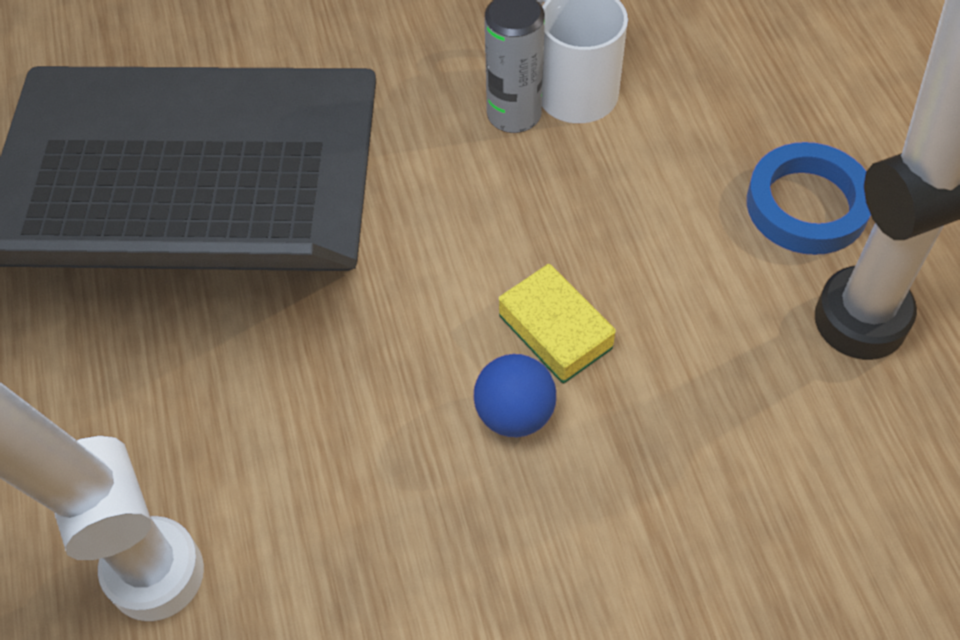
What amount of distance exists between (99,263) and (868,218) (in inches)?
26.44

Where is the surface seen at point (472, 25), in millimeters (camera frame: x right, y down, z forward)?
(-8, -303, 1176)

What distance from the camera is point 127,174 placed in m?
1.066

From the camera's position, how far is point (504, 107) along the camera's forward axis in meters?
1.066

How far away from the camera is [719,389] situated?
94.9 centimetres

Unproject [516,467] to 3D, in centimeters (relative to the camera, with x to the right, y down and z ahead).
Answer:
(2.9, 11.8, 91.6)

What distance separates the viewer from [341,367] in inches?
38.09

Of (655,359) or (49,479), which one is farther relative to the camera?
(655,359)

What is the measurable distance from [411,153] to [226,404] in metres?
0.304

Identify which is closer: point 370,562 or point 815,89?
point 370,562

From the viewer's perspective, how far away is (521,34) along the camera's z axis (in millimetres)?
987

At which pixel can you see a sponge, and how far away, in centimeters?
[556,323], 94.9 centimeters

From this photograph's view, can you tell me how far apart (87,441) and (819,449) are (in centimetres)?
55.7

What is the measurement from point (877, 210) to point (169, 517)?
0.588m

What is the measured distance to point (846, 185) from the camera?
3.422 ft

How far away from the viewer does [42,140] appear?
109.2 centimetres

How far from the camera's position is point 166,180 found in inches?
41.79

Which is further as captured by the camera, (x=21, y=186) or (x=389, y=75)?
(x=389, y=75)
